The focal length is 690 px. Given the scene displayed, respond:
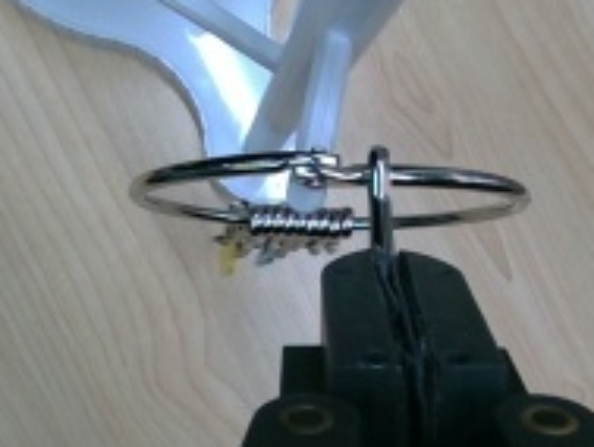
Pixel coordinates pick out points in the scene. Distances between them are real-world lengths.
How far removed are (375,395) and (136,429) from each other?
0.883 feet

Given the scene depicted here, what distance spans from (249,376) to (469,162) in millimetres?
158

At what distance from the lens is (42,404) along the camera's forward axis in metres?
0.316

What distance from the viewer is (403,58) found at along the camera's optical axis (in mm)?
355

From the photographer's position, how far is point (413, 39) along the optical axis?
35.7 centimetres

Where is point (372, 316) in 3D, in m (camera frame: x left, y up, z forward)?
(-0.010, -0.012, 0.090)

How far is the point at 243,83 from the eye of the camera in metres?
0.331

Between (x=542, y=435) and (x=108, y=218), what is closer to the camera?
(x=542, y=435)

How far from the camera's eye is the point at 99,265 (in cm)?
32.5

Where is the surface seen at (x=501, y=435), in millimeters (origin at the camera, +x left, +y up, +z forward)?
(-21, -22, 68)

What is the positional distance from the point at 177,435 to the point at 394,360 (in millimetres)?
268

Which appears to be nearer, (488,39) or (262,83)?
(262,83)

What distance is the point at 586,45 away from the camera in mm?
371

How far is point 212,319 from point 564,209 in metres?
0.195

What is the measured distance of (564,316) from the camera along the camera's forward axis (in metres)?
0.359

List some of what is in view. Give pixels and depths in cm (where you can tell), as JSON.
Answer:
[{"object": "wire ring", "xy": [328, 190]}, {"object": "peg", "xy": [196, 17], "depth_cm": 18.5}]

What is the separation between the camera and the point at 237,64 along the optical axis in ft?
1.087

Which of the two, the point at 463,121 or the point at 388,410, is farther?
the point at 463,121
